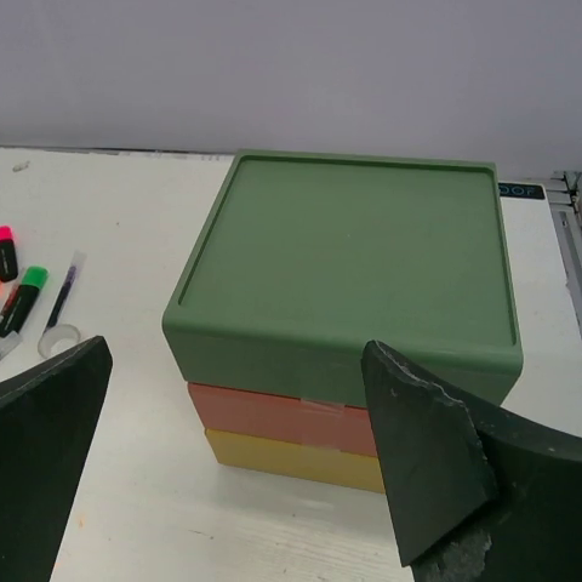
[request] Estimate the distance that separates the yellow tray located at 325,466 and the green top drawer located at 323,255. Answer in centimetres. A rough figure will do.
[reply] The distance is about 19 centimetres.
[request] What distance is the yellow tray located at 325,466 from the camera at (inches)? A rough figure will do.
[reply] Roughly 16 inches.
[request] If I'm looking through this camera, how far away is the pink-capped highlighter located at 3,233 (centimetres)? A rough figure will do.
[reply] The pink-capped highlighter located at 3,233 sits about 68 centimetres away.
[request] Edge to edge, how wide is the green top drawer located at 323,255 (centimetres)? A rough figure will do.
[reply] Looks like 19 centimetres.
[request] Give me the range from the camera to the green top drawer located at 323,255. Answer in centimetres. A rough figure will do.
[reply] Somewhere near 30 centimetres.
